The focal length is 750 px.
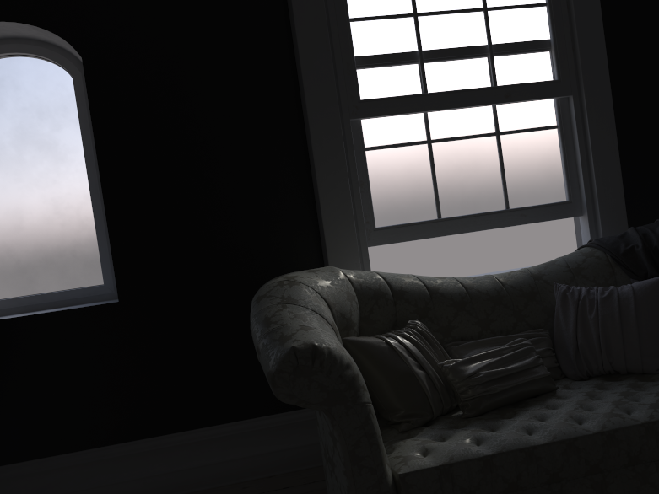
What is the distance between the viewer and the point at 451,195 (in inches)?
171

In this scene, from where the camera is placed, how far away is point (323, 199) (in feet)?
13.5

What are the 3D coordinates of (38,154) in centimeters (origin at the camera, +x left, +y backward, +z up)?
(164, -429, 52)

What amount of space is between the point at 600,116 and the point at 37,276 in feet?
11.2

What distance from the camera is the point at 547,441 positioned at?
9.00 feet

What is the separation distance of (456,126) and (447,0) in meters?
0.72

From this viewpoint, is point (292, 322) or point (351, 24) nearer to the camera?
point (292, 322)

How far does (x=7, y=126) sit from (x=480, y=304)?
279 cm

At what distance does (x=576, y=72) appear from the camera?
4.43m

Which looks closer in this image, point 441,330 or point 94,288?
point 441,330

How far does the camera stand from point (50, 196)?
4299 millimetres

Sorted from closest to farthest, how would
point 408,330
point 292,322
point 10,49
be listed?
point 292,322 → point 408,330 → point 10,49

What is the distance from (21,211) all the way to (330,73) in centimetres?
190

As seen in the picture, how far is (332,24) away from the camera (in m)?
4.14

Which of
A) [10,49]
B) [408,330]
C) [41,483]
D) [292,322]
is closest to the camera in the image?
[292,322]

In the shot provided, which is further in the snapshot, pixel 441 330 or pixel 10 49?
pixel 10 49

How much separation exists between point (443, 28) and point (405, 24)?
226 mm

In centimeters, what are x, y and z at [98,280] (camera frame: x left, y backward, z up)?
(133, -434, -19)

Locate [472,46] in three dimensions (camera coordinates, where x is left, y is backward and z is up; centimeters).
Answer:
(-83, -432, 116)

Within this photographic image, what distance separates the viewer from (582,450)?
108 inches

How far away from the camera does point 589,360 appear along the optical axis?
344cm

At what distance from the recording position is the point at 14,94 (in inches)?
168

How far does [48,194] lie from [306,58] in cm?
165
